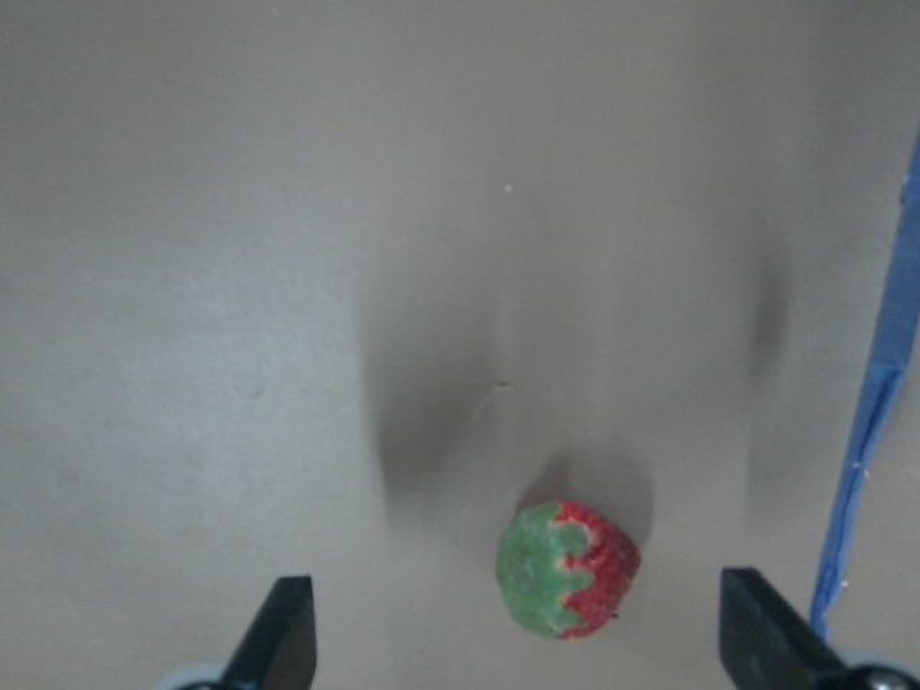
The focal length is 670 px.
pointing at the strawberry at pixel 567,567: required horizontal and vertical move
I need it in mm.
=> Move 13mm right and 6mm up to align with the strawberry at pixel 567,567.
